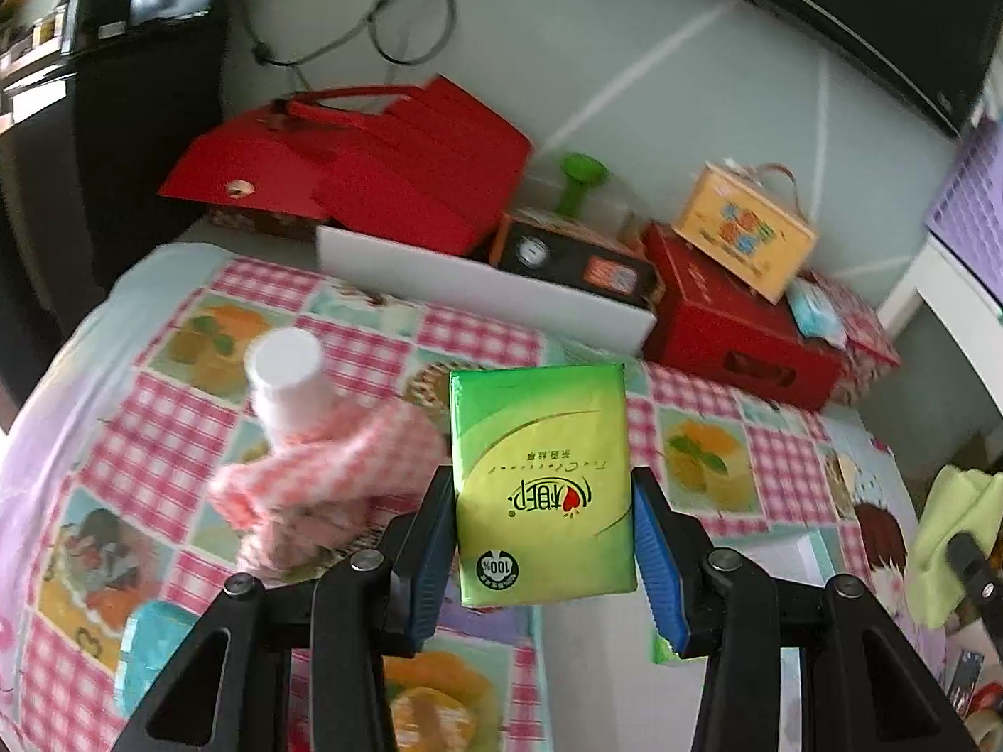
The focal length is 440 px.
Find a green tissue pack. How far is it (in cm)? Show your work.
Location: (540, 483)
Opposite edges: (453, 489), (630, 480)
Apparent size = √((630 - 453)² + (489 - 480)²) = 177 px
True size ≈ 4.3 cm
Distance from the camera = focal length · true size / apparent size = 440 · 4.3 / 177 = 10.7 cm
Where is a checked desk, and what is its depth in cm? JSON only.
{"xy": [187, 390], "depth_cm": 27.7}
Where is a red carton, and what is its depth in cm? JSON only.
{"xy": [741, 327], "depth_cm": 53.5}
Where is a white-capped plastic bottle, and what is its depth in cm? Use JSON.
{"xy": [290, 387], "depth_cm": 21.8}
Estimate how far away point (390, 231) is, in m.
0.439
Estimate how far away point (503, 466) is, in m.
0.101
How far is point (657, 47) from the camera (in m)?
0.506
